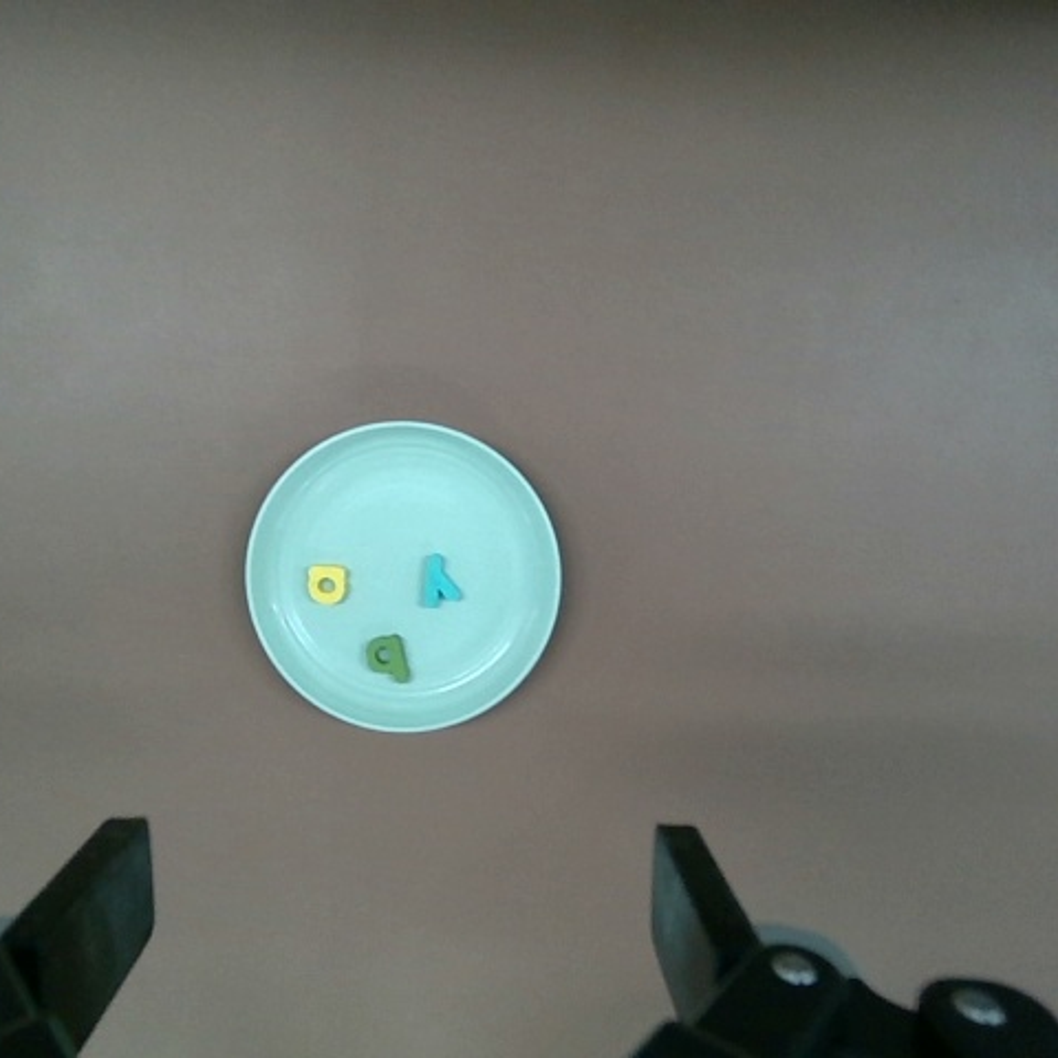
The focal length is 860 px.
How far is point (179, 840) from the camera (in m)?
0.589
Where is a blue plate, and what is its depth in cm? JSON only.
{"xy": [439, 530], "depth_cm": 55.2}
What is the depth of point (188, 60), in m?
0.531
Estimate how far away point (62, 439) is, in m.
0.560
